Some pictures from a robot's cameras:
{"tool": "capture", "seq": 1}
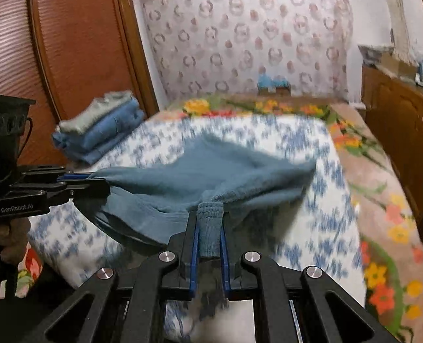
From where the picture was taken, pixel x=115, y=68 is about 1.14 metres away.
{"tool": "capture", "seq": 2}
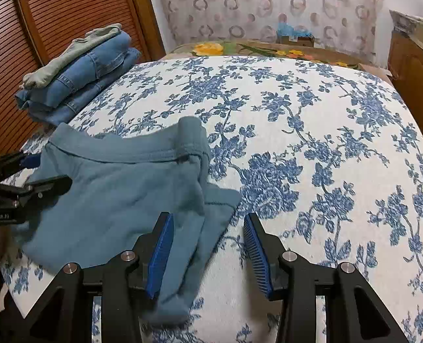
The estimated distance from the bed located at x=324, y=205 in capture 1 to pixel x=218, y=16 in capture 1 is 2.18 metres.
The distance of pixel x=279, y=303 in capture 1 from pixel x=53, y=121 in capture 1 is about 1.15 metres.
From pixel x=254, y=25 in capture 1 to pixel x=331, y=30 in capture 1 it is 0.78 metres.
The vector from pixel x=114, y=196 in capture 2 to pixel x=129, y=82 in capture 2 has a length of 0.30 metres.
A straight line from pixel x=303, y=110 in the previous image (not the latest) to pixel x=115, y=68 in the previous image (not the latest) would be 1.27 metres long.
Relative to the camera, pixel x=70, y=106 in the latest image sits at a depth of 0.31 metres.
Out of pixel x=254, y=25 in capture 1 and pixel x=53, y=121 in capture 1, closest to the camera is pixel x=53, y=121 in capture 1.
